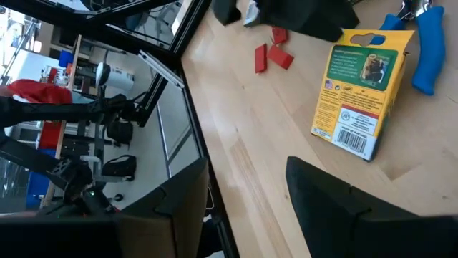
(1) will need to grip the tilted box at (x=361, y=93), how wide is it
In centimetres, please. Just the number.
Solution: 7.2
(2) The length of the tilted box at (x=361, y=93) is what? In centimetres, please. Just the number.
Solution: 11.4
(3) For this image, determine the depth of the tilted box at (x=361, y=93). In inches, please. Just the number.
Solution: 8.5
